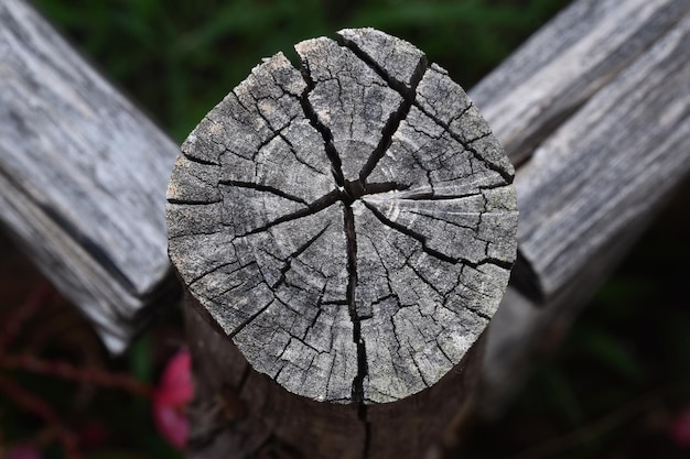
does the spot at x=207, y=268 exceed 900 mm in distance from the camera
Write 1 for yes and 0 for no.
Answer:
0
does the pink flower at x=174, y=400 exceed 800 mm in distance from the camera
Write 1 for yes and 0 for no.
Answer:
0
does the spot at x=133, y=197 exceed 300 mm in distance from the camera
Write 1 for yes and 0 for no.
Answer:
1
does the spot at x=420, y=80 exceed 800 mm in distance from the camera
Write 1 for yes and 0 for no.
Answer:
0
